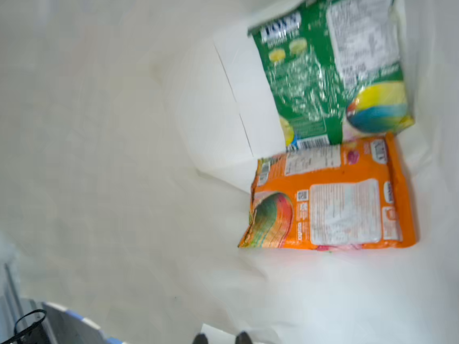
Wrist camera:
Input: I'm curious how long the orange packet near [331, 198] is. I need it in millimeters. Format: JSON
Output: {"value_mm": 157}
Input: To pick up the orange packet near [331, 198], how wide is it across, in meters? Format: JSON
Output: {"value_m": 0.111}
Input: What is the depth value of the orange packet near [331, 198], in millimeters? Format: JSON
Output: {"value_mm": 270}
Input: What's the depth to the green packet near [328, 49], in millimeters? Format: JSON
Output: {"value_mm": 274}
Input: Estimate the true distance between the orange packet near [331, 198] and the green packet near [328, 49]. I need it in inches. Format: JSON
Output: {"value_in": 5.6}
